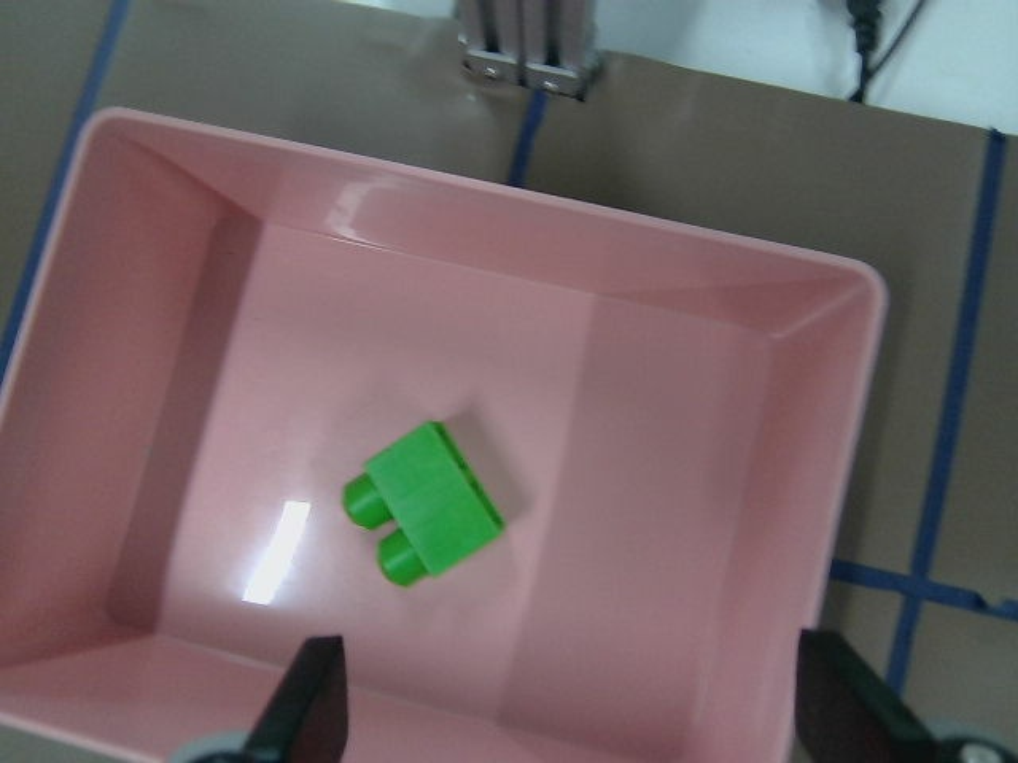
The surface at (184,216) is 0.03 m above the table.
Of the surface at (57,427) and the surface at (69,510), the surface at (69,510) is lower.
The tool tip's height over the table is 0.22 m.
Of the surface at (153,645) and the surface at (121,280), the surface at (121,280) is higher.
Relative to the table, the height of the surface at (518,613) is 0.00 m.
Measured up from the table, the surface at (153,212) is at 0.05 m.
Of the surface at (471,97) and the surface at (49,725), the surface at (49,725) is higher.
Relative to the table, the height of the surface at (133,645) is 0.03 m.
